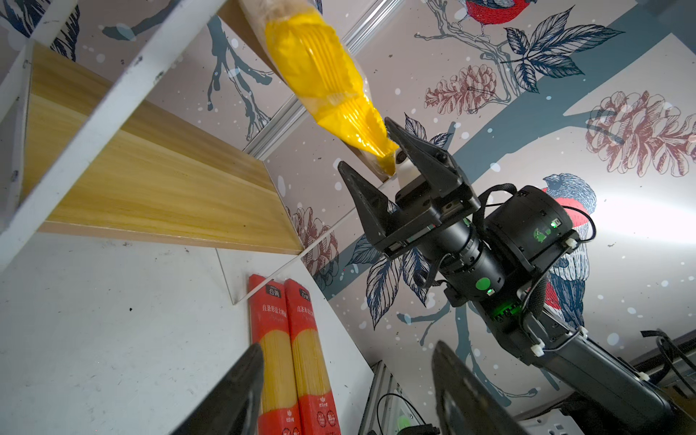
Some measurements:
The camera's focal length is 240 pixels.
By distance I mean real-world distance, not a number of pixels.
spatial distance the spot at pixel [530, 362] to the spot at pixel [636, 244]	0.514 m.
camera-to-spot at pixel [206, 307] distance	0.385 m.
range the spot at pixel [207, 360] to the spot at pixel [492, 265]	0.382 m.
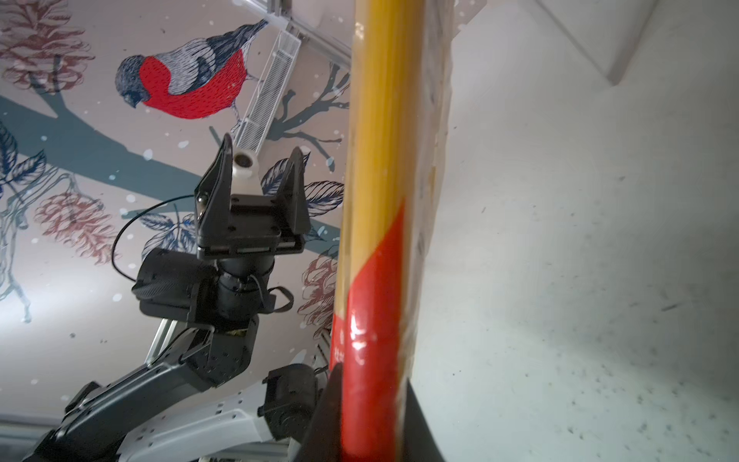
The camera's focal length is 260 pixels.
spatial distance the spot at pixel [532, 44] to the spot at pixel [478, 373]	0.399 m.
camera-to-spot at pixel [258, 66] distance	0.707 m.
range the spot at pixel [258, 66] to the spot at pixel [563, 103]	0.728 m.
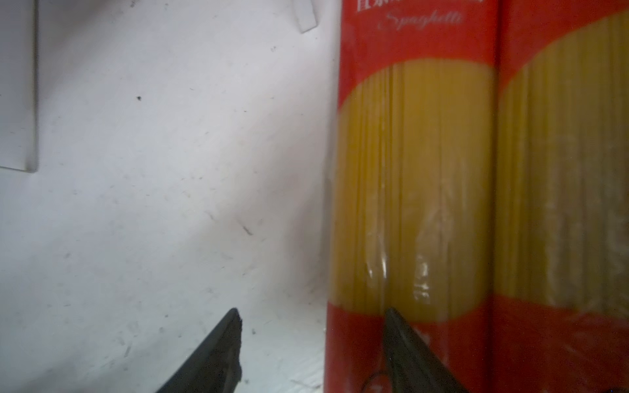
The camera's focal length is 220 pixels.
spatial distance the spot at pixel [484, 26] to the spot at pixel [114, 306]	0.286 m.
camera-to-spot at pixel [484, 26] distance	0.105 m.
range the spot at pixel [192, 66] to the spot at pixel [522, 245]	0.232 m.
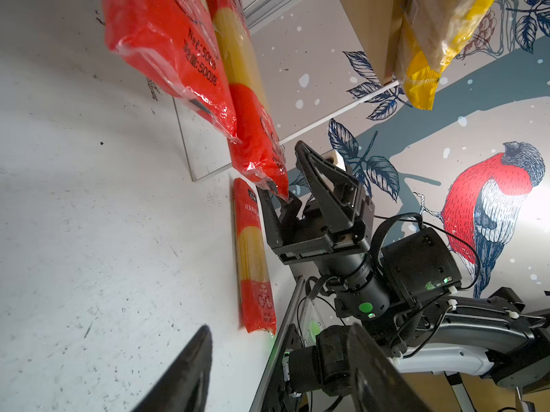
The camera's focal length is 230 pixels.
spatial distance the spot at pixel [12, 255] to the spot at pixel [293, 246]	0.216 m.
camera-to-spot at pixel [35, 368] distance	0.162 m.
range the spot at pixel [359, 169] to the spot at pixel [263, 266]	0.387 m.
